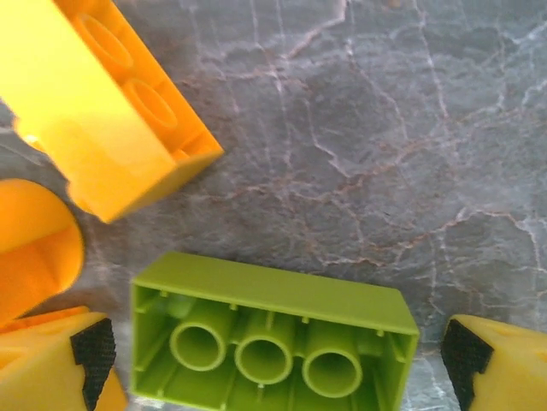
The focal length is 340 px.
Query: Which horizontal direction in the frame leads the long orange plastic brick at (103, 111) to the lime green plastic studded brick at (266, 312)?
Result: right
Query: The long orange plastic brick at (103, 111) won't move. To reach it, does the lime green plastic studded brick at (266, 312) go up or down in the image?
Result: up
